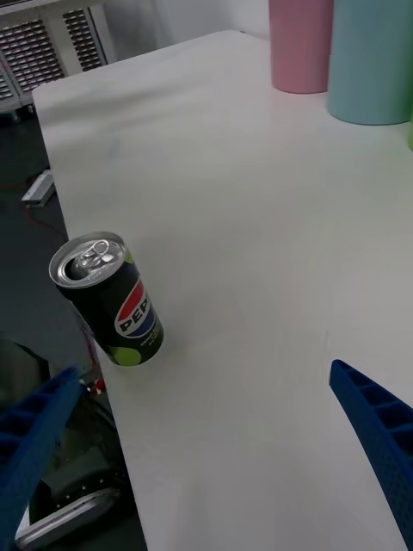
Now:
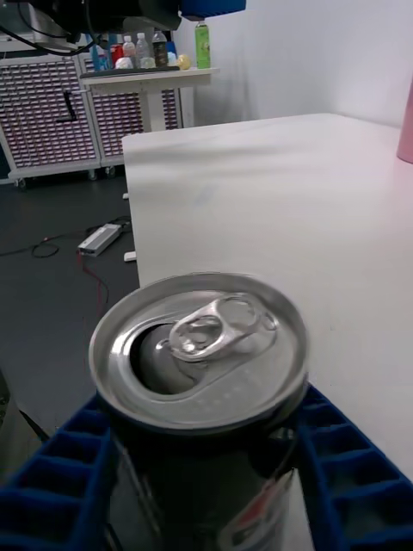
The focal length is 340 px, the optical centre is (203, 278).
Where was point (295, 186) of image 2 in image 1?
[185, 128]
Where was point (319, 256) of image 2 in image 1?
[191, 191]
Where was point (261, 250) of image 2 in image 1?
[152, 193]
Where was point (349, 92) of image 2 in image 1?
[243, 6]
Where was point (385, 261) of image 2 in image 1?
[234, 186]
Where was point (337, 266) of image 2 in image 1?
[202, 196]
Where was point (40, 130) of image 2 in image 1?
out of view
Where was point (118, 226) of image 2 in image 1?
hidden
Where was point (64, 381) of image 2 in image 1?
[45, 325]
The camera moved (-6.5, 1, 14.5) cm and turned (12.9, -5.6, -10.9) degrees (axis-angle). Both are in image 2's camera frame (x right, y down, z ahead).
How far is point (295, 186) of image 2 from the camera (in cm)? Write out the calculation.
Match in image 1: (185, 128)
Lens distortion: small
With the camera's turn undone = (185, 128) rotated by (-12.9, 5.6, 10.9) degrees = (238, 214)
Disparity in x = 238 - 295 = -57 px
Pixels from centre = 238 - 203 = 35 px
Depth = (focal length * move right - pixels from centre * move ahead) / disparity = (340 * (-6.5) - 35 * 14.5) / (-57) = (-2210 - 507.5) / (-57) = -2717.5 / (-57) = 47.7 cm
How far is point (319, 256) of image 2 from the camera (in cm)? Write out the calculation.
Match in image 1: (191, 191)
Lens distortion: small
With the camera's turn undone = (191, 191) rotated by (-12.9, 5.6, 10.9) degrees = (233, 271)
Disparity in x = 233 - 319 = -86 px
Pixels from centre = 233 - 203 = 30 px
Depth = (focal length * move right - pixels from centre * move ahead) / disparity = (340 * (-6.5) - 30 * 14.5) / (-86) = (-2210 - 435) / (-86) = -2645 / (-86) = 30.8 cm
